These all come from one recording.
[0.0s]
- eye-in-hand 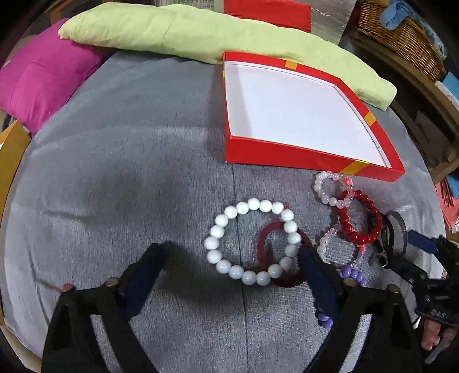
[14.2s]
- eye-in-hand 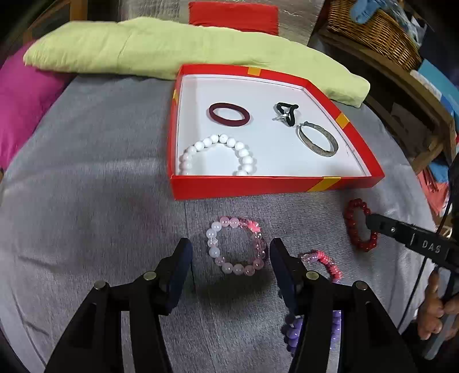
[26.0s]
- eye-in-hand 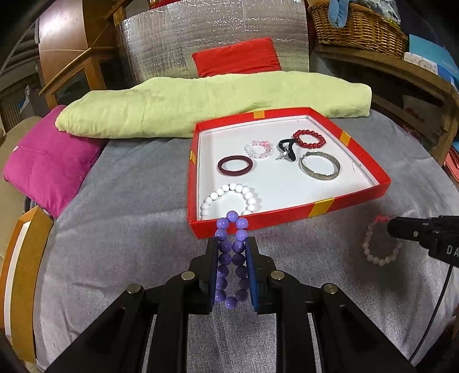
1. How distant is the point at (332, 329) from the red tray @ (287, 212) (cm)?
13.0 centimetres.
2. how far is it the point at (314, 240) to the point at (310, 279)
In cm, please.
4.2 centimetres.
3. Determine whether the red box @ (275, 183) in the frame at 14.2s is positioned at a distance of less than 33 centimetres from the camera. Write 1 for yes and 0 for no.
1
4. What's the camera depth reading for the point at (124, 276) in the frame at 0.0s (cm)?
7.1 centimetres.
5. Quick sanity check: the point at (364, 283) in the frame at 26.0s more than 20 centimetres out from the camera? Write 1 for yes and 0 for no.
0
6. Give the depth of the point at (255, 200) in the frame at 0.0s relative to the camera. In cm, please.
13.5 centimetres.
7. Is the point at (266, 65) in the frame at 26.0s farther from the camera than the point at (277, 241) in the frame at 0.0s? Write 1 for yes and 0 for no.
1
